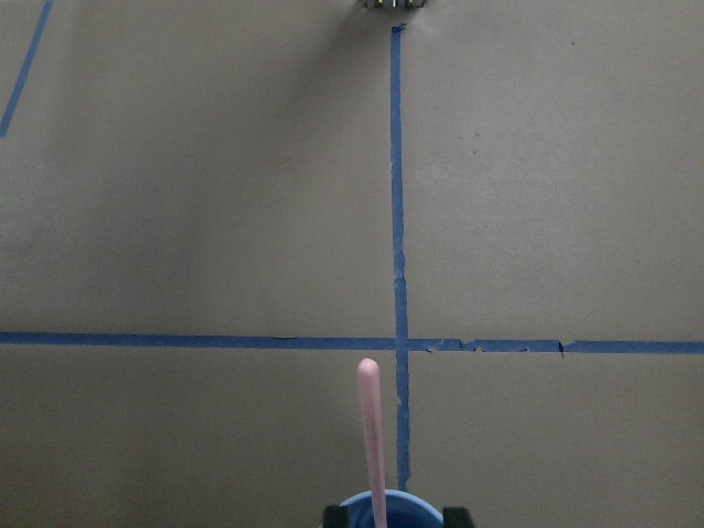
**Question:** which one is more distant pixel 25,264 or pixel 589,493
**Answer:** Pixel 25,264

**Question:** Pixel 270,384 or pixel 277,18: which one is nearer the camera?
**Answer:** Pixel 270,384

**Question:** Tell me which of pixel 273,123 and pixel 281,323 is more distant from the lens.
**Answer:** Pixel 273,123

